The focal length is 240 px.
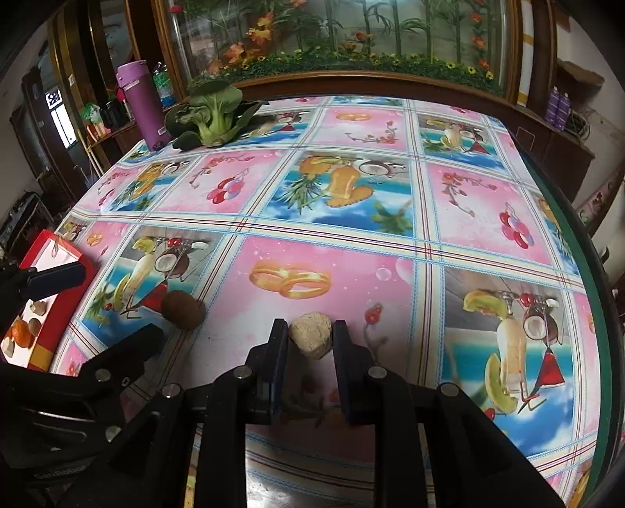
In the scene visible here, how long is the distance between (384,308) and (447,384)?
69mm

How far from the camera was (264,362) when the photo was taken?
0.081 metres

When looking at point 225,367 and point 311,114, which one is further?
point 311,114

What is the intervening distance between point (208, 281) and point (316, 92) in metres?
1.073

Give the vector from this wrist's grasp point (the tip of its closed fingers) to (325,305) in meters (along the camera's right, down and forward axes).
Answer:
(0.008, -0.013, 0.006)

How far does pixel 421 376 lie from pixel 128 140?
178.2 centimetres

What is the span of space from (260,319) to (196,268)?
2.71 inches

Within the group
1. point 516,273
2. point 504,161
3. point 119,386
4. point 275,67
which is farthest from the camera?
point 275,67

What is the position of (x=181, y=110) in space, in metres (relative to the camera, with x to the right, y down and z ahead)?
(-0.178, -0.215, 0.250)

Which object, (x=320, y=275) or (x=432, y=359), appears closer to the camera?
(x=432, y=359)

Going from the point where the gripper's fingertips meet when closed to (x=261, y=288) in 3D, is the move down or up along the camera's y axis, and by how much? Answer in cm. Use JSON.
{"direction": "up", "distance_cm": 2.1}

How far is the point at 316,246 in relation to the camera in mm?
164

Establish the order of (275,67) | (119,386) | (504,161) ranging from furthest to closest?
(275,67) > (504,161) > (119,386)

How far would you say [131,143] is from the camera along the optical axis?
1.090 m

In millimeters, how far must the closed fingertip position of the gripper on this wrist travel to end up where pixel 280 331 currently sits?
29

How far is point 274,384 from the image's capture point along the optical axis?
71mm

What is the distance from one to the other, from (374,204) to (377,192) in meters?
0.017

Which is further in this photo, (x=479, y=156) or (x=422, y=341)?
(x=479, y=156)

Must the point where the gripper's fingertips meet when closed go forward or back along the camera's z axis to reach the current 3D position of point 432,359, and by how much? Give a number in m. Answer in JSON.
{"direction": "back", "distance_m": 0.021}

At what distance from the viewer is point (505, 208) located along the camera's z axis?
172 millimetres

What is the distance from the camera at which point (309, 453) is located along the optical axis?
87mm

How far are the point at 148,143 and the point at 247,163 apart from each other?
1.042ft

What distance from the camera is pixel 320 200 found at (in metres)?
0.195

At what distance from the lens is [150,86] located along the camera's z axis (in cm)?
29.4

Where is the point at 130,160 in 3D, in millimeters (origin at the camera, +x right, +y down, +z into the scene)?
(-382, -220, 371)

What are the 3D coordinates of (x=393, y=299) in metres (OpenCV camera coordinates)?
(0.049, 0.021, 0.133)

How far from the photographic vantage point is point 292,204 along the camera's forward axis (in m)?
0.195
